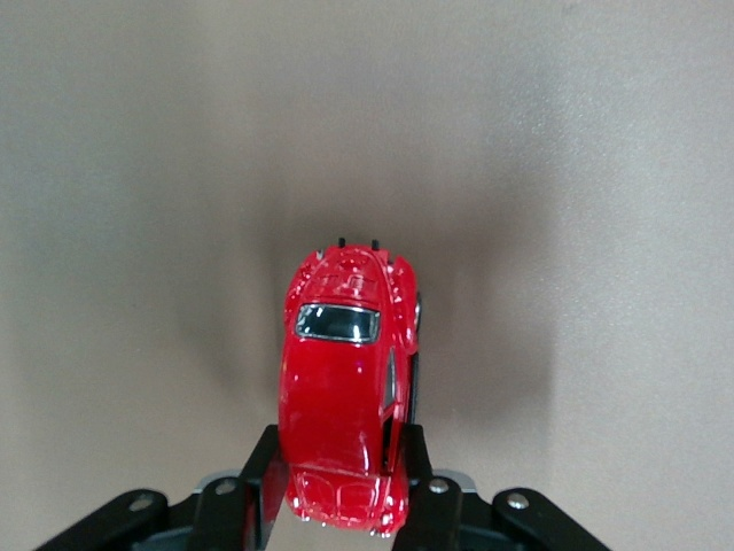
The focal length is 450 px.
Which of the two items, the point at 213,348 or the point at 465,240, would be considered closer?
the point at 465,240

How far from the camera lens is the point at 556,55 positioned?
12.9cm

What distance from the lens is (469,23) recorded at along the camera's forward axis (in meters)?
0.132

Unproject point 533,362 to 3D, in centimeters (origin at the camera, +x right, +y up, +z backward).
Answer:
(5.7, -2.8, -15.4)

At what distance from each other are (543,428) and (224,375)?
0.419ft

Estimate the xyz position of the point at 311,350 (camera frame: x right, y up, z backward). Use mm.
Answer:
(-17, -20, -129)

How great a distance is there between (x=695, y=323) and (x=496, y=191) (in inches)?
2.94

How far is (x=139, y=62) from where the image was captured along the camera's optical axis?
16.0cm

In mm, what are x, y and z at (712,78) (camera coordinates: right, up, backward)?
(94, 56, -122)

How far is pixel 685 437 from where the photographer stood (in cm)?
14.8

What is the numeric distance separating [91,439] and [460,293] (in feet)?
0.629

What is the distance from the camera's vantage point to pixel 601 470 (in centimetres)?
15.8

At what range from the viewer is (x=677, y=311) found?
0.138m

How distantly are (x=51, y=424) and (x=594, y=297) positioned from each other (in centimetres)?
25.1

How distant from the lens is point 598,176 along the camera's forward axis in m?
0.134

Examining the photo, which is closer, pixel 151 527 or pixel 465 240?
pixel 151 527

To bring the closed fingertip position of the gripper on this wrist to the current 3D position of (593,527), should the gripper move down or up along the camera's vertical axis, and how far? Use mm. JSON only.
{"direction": "down", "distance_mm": 30}

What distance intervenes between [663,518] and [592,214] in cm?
11.2

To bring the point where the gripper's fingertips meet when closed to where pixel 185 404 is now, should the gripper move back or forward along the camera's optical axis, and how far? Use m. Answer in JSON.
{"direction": "forward", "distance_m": 0.031}

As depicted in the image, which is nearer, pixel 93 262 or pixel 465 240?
pixel 465 240

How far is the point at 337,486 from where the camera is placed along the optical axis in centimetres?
13.5

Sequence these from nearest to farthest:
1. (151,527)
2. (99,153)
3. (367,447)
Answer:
(151,527) < (367,447) < (99,153)

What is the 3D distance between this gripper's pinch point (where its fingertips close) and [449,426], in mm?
41

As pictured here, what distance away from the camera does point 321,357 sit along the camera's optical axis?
0.422 feet

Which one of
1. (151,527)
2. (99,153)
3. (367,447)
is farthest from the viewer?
(99,153)

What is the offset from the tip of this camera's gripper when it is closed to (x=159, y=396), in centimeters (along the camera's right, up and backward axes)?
(-8.4, 1.0, -3.3)

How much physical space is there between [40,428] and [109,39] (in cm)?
18.6
